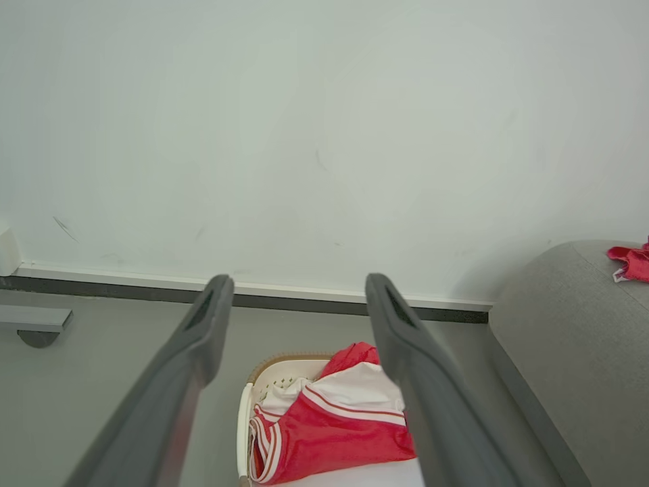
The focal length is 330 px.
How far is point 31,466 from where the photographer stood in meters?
0.402

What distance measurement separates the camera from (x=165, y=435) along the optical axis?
56 millimetres

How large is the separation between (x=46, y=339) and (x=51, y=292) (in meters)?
0.152

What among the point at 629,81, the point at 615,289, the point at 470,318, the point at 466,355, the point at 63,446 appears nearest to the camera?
the point at 63,446

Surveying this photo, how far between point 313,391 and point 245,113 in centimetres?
45.8

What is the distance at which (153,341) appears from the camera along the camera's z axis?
626 mm

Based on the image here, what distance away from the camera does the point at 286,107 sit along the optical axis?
554mm

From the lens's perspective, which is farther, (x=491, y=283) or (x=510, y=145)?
(x=491, y=283)

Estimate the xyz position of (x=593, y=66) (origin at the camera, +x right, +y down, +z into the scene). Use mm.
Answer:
(455, -300, 594)

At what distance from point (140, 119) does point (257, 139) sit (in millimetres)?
197

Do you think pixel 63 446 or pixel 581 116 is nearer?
pixel 63 446

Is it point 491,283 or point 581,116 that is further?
point 491,283

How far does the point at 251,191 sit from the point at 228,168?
61mm

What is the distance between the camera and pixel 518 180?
69.4cm

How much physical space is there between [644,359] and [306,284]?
1.851ft

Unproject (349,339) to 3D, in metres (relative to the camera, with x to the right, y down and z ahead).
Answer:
(0.056, 0.220, 0.755)

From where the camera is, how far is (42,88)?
1.555 feet

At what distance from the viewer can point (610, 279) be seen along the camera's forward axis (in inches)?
21.24

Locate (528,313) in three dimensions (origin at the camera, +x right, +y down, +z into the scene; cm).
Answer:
(37.6, 13.0, 63.6)

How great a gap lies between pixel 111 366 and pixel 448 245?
731 millimetres

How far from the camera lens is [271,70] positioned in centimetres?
52.0

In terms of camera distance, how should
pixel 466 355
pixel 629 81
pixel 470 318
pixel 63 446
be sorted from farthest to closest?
pixel 470 318
pixel 466 355
pixel 629 81
pixel 63 446

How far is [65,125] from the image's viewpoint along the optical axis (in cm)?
50.7
